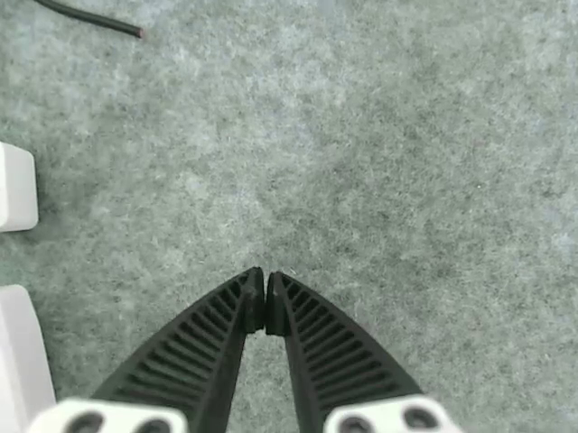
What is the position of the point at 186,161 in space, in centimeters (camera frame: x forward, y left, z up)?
(15.7, 4.3, 2.1)

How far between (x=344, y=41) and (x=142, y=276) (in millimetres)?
121

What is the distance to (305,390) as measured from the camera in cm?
8.3

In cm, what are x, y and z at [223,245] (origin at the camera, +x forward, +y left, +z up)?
(15.6, 2.9, -1.1)

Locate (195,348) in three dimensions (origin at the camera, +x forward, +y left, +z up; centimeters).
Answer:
(9.4, 2.4, -3.0)

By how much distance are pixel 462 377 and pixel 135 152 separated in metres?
0.154

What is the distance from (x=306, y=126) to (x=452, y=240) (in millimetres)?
73

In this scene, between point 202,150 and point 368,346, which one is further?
point 202,150

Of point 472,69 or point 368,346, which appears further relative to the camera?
point 472,69

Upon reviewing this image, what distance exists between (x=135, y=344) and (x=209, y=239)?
47 mm

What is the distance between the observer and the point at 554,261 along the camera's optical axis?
0.165m

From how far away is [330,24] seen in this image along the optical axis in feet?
0.536

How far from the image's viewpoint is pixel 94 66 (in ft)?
0.515

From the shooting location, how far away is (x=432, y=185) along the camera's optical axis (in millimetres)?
163

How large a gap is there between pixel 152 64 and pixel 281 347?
120mm

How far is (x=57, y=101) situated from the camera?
15.5cm

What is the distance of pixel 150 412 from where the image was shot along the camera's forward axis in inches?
2.83

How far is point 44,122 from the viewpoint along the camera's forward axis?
0.507 feet

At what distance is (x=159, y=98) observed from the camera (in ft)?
0.517

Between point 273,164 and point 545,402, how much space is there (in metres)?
0.143
